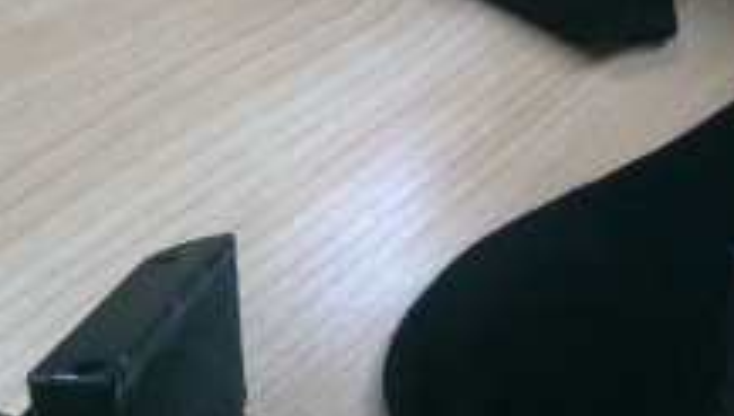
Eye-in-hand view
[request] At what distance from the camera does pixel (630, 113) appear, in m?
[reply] 0.195 meters.
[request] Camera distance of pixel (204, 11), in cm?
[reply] 21.1 centimeters.
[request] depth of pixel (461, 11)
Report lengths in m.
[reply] 0.218 meters.
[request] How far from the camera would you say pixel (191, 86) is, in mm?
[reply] 193 millimeters.
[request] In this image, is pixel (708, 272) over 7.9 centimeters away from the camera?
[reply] Yes.
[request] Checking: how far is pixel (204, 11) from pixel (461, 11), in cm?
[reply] 7.3 centimeters.
